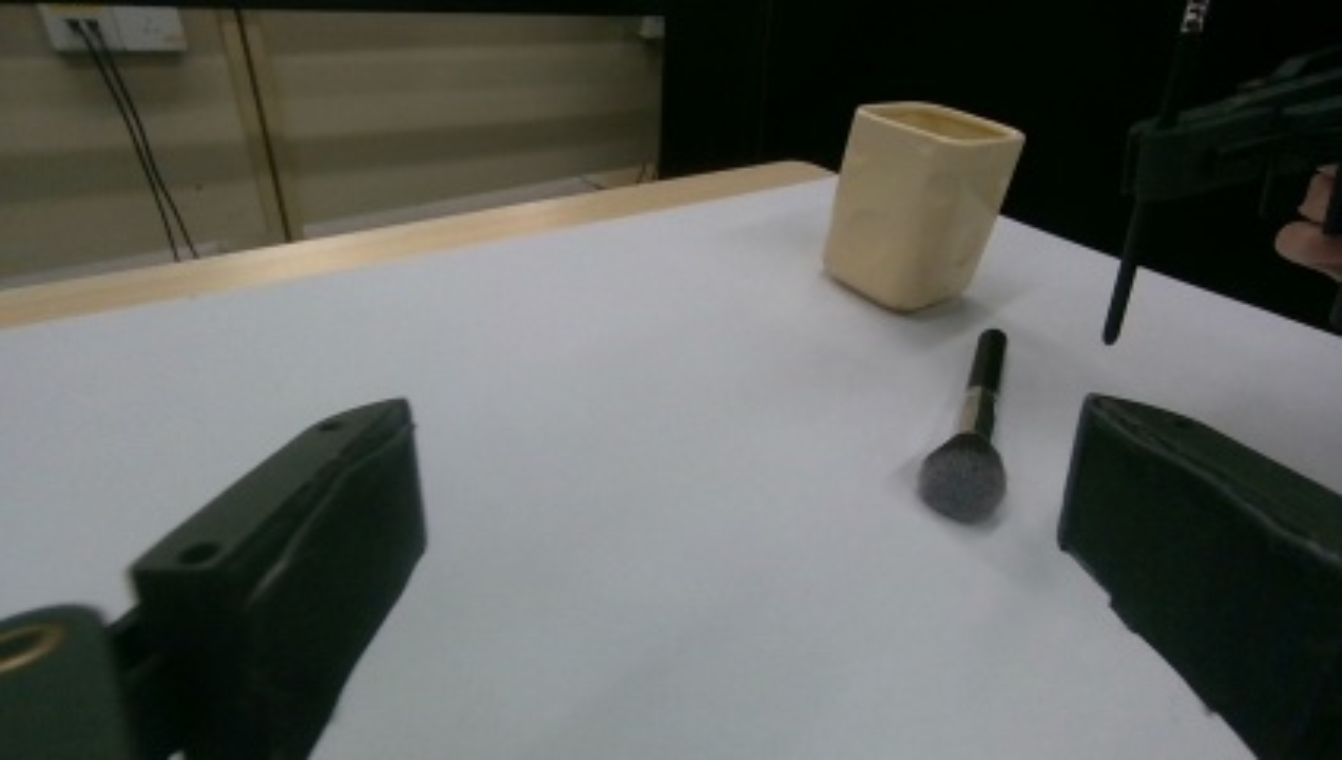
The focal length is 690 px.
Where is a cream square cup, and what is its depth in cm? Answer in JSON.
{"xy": [928, 156], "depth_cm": 37.6}
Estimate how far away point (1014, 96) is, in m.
1.04
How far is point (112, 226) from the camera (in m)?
1.20
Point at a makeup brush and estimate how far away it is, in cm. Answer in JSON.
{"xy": [963, 473], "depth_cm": 27.7}
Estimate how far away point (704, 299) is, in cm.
42.1
